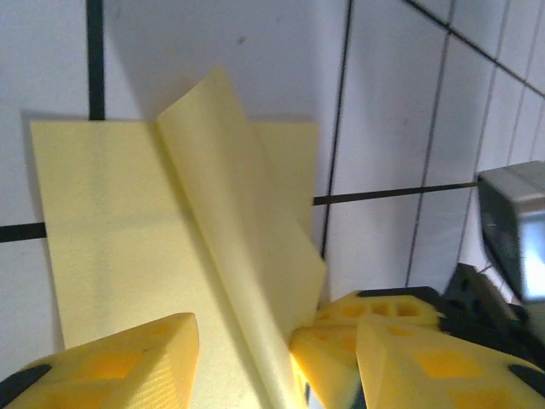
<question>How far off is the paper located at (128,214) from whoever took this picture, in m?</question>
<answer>approximately 0.10 m</answer>
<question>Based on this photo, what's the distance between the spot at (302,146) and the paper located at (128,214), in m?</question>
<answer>approximately 0.07 m</answer>
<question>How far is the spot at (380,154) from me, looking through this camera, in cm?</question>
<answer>approximately 18 cm</answer>
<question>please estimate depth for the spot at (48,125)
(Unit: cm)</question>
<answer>approximately 8 cm</answer>
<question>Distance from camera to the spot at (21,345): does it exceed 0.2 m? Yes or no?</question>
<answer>no</answer>
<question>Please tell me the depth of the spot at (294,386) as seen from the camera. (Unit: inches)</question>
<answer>approximately 6 in</answer>
